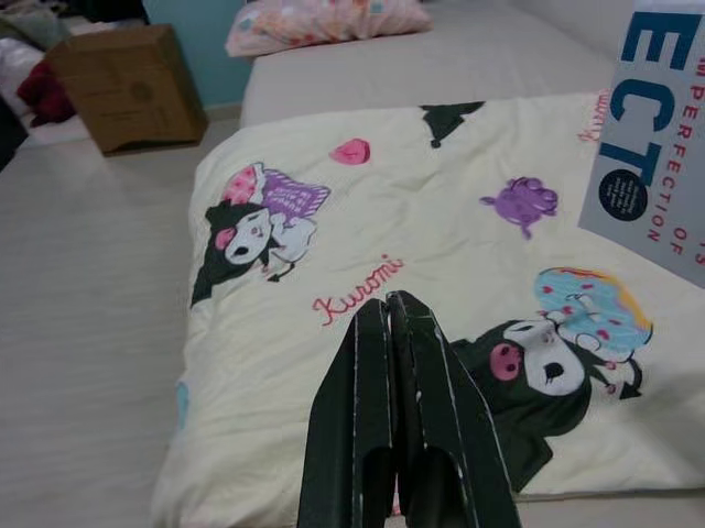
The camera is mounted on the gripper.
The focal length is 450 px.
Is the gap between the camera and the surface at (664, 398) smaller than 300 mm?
No
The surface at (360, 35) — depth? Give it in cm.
126.4 cm from the camera.
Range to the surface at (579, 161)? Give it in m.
Around 0.708 m.
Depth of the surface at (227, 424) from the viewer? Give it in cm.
Around 48.1 cm.
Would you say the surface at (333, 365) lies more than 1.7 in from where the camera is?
Yes
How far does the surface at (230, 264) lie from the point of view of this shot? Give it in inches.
I'd estimate 25.1 in.
